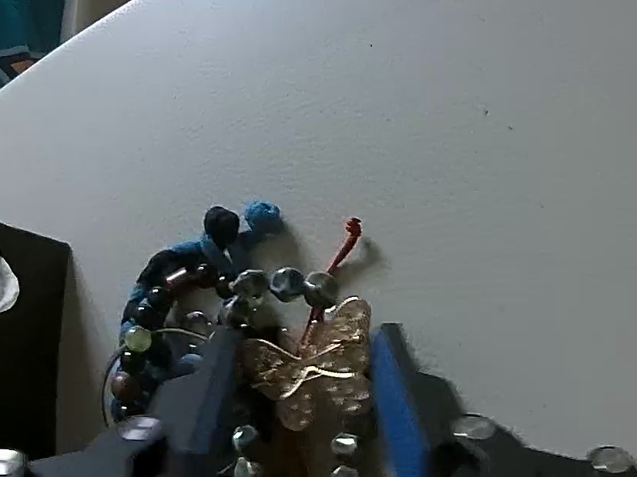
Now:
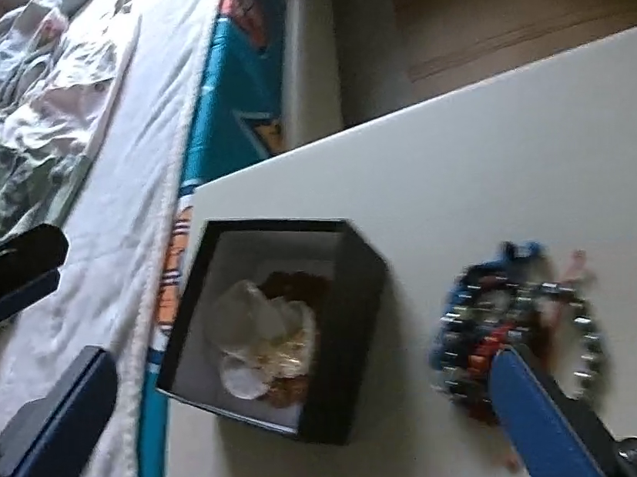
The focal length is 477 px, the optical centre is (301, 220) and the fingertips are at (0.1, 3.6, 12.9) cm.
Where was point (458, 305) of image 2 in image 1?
[133, 324]
